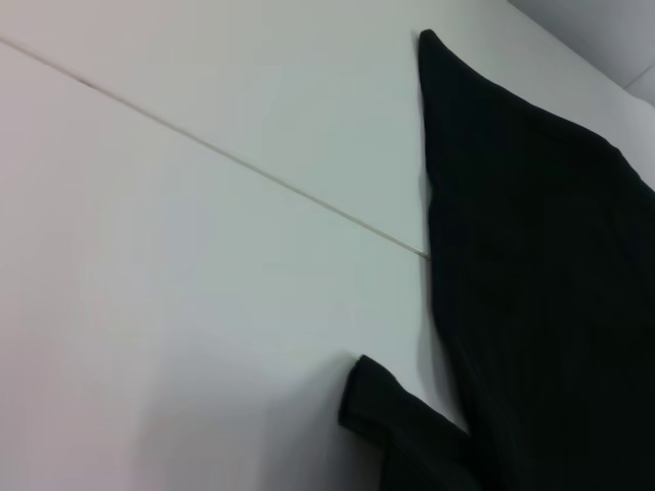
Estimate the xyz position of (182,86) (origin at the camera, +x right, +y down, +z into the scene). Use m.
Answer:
(-0.077, -0.090, 0.348)

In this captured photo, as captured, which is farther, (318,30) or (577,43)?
(577,43)

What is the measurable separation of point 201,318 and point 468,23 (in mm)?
549

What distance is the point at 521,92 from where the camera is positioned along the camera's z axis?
0.653 metres

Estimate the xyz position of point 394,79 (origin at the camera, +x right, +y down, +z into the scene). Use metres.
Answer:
(0.060, -0.138, 0.507)

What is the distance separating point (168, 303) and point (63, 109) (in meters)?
0.106

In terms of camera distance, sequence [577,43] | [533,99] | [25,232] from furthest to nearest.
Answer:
1. [577,43]
2. [533,99]
3. [25,232]

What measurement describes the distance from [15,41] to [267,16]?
7.71 inches

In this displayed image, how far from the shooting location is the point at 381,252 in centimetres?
36.6

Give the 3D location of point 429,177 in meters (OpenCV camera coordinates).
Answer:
(0.078, -0.051, 0.448)

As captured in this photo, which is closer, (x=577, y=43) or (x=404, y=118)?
(x=404, y=118)

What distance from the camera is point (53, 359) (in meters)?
0.221

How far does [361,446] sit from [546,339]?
18.3 centimetres

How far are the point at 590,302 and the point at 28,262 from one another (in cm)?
38.9

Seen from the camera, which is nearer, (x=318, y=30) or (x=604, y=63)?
(x=318, y=30)

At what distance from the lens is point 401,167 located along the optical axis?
17.10 inches

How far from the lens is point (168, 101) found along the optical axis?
13.13 inches

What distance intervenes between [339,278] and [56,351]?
5.96 inches

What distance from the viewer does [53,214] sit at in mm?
255

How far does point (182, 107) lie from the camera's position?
337 mm

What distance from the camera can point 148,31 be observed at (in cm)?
35.9

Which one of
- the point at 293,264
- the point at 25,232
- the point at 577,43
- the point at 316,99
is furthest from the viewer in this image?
the point at 577,43

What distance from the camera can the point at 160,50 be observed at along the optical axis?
0.355 m
